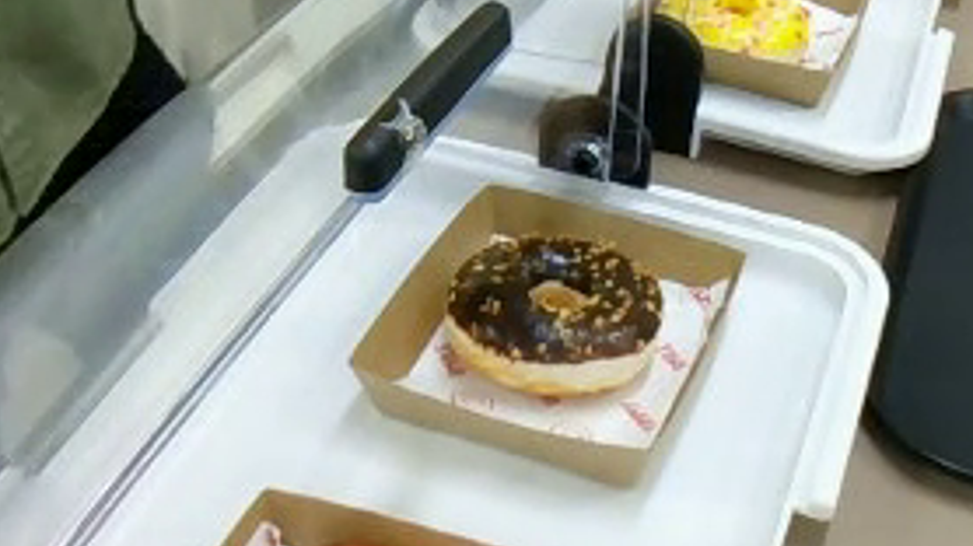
Operator: Before I do anything, I need to know how wide the chocolate donut at (x=551, y=316) is. Use centimetres. Digits only.
Robot: 9.4
Operator: From the camera, how far is the chocolate donut at (x=551, y=316), in centimetres? Digits only.
Robot: 56.5
